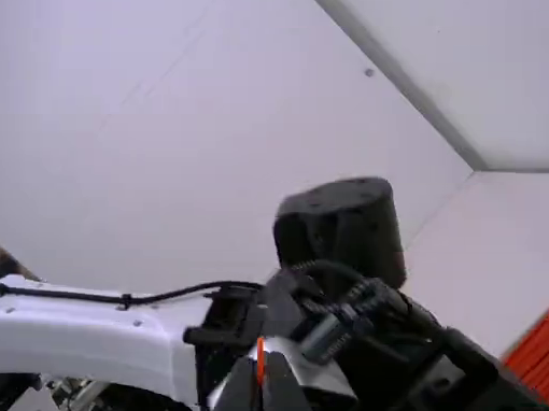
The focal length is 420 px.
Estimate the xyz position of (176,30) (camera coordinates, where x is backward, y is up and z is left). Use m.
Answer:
(-0.800, 0.330, 0.186)

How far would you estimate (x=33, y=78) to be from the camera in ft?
2.560

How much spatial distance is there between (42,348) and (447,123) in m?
0.828

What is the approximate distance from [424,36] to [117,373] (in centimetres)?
68.2

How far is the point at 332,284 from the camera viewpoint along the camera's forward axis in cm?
22.1

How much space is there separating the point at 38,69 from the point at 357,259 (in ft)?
2.596

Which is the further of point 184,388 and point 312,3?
point 312,3

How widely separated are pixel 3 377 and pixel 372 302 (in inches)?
12.56

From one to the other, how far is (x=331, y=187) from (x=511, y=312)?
0.396m

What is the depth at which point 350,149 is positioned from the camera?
85.8 cm

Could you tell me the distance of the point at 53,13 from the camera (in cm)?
77.4

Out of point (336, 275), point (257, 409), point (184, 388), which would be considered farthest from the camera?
point (184, 388)

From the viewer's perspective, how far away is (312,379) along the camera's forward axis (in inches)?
5.61

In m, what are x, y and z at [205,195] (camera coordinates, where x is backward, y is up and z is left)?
(-0.835, 0.020, 0.138)

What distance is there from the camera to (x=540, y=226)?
611 millimetres

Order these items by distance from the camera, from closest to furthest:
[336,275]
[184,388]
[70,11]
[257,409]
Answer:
[257,409], [336,275], [184,388], [70,11]

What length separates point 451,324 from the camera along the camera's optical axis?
593 millimetres

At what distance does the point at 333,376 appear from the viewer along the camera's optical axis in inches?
6.00

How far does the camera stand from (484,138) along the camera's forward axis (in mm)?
813

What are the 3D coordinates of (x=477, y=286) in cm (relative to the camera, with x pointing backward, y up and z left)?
(-61.3, -11.8, -29.2)

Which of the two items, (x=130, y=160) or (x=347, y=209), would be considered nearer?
(x=347, y=209)

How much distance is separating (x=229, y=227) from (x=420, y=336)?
68.0 cm

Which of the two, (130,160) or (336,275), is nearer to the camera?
(336,275)
